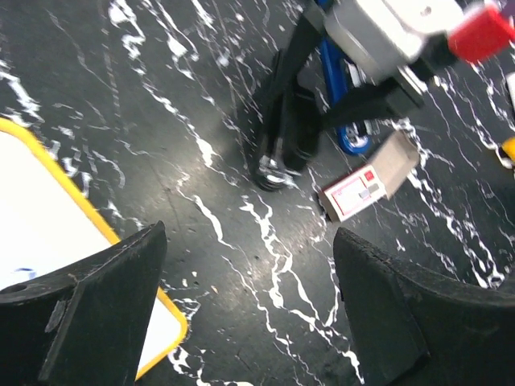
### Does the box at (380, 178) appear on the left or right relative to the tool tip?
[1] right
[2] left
[1] right

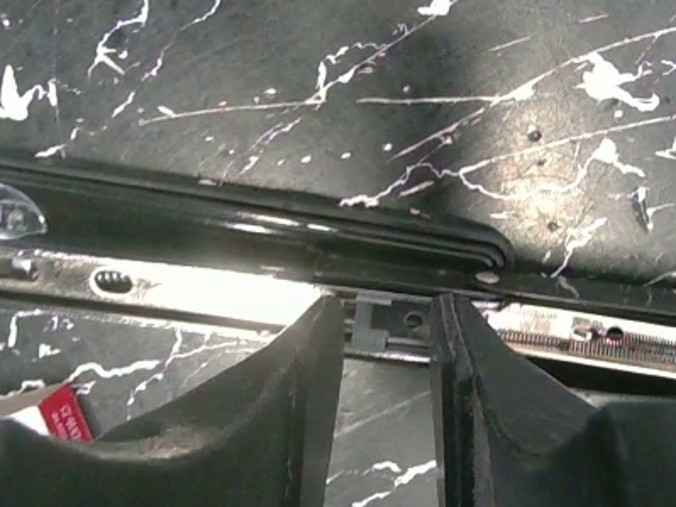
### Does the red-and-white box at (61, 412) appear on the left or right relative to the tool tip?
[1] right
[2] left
[2] left

